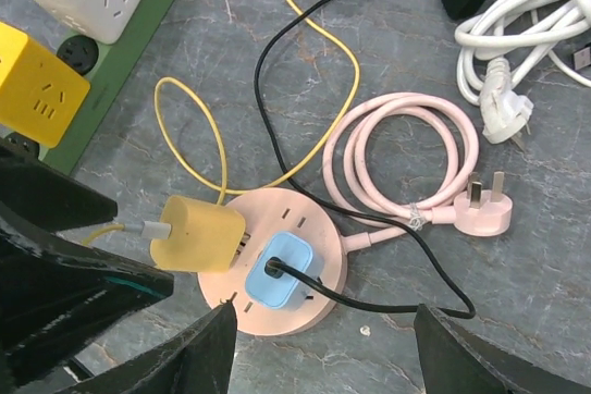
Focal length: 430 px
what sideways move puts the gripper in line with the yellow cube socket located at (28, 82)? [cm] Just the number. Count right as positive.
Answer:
-19.9
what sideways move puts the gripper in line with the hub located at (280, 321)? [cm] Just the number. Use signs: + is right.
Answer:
-3.1
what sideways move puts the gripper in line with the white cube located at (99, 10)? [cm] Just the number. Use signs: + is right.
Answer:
-16.3
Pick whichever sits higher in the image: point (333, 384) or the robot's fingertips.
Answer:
the robot's fingertips
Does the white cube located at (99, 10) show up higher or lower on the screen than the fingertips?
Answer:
higher
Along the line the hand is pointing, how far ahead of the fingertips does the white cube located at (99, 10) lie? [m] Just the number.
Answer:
0.252
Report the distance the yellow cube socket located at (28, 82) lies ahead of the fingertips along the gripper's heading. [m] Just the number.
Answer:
0.191
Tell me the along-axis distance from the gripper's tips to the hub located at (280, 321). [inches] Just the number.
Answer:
2.6
